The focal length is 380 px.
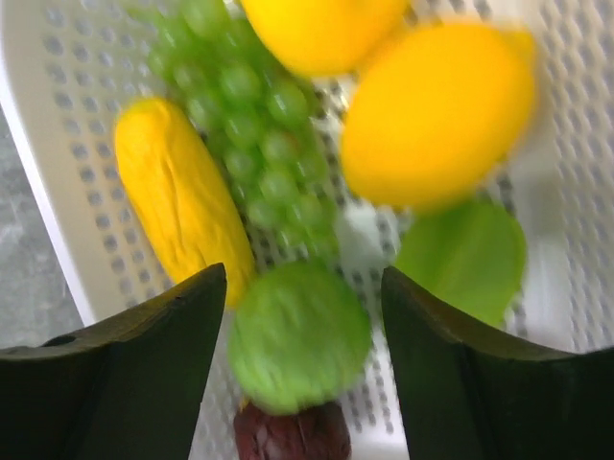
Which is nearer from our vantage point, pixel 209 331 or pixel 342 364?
pixel 209 331

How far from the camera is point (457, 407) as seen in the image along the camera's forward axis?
0.071 metres

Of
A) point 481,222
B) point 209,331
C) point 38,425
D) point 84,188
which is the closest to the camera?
point 38,425

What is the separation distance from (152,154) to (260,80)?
0.198 feet

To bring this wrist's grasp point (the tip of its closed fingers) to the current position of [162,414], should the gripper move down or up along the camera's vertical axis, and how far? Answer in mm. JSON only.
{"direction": "down", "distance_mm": 28}

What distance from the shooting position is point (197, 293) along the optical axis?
11.7cm

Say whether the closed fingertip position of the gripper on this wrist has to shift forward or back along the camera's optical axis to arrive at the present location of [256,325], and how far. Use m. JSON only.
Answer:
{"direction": "forward", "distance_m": 0.027}

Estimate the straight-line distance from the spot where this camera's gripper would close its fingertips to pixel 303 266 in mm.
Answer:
48

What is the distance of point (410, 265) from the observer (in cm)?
17.6

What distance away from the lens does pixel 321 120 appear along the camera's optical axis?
0.671 feet

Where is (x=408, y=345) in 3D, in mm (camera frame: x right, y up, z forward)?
(27, -34, 109)

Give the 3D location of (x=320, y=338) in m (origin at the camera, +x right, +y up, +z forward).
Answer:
(0.003, -0.050, 0.171)

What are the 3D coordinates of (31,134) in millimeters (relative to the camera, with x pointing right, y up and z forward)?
(-122, 40, 160)

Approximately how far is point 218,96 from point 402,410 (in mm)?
150

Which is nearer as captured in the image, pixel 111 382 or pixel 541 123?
pixel 111 382

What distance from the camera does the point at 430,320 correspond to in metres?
0.091

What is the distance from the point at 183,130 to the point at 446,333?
0.482 feet

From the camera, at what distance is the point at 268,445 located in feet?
0.673

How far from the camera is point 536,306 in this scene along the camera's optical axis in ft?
0.657

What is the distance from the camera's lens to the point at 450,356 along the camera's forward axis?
0.074m

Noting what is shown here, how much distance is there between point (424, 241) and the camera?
0.173m

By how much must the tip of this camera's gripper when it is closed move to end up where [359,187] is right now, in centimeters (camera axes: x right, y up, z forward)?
(2.5, 3.6, 1.7)

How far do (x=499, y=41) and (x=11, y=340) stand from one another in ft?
1.429

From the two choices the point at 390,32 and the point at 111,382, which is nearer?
the point at 111,382

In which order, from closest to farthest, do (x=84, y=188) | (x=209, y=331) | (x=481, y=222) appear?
(x=209, y=331)
(x=481, y=222)
(x=84, y=188)

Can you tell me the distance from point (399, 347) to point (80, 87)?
0.606 feet

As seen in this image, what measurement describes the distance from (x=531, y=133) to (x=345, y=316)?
12.4cm
